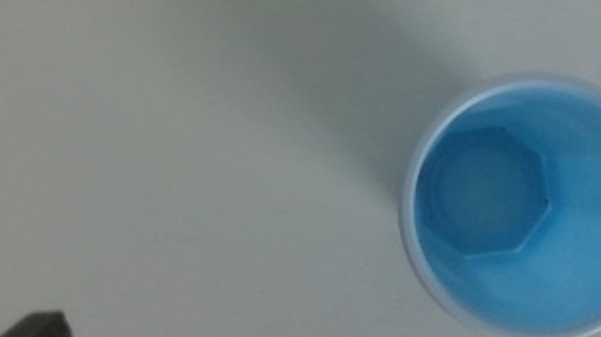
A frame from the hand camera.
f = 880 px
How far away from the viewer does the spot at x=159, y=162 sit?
31.6 cm
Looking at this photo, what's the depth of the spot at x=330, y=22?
31.5 cm
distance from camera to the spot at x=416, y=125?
31.4 cm
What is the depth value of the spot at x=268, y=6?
31.6 cm
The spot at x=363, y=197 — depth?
31.5 cm
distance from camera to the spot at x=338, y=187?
31.5 cm
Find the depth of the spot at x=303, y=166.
31.5 cm
